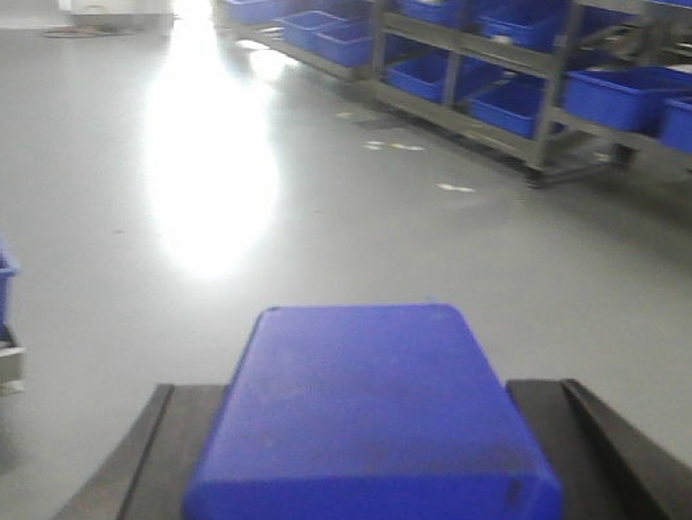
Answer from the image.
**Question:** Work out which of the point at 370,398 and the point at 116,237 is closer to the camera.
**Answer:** the point at 370,398

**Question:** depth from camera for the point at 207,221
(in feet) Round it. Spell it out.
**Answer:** eight feet

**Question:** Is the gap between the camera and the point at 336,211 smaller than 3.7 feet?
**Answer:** no

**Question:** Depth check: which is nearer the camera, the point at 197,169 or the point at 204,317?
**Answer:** the point at 204,317

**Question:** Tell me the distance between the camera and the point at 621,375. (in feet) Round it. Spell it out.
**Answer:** six feet

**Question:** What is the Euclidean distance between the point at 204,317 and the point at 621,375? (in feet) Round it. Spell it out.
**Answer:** four feet

